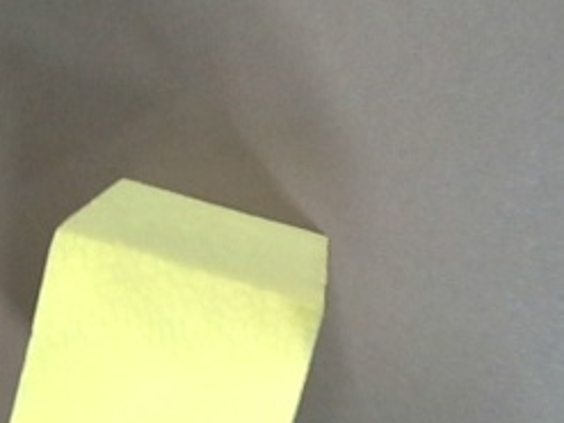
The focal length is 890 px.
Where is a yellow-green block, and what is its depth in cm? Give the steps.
Position in the image: (179, 316)
Opposite edges: (36, 324), (297, 398)
Apparent span = sqrt((297 - 36)^2 + (398 - 324)^2) = 271 px
Physical span ≈ 5.7 cm
Distance from the camera = focal length * physical span / apparent span = 890 * 5.7 / 271 = 18.7 cm
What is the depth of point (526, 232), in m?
0.238
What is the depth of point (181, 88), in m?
0.243
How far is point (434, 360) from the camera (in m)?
0.246
